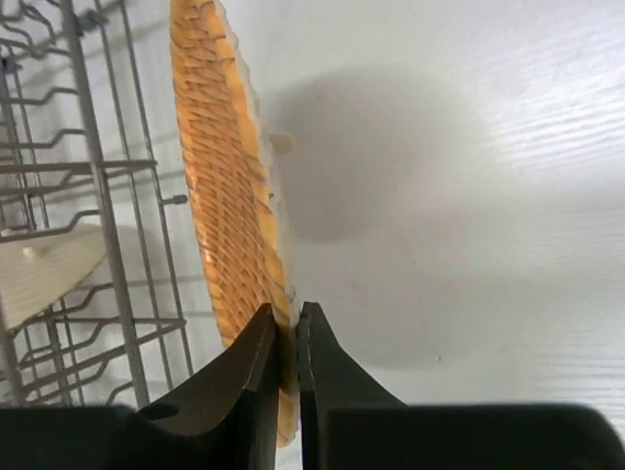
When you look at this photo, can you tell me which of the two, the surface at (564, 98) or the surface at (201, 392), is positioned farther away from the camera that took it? The surface at (564, 98).
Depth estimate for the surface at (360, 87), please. 0.302 m.
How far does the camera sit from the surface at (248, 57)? 0.337 m.
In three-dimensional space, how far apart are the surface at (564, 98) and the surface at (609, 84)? 0.020 m.
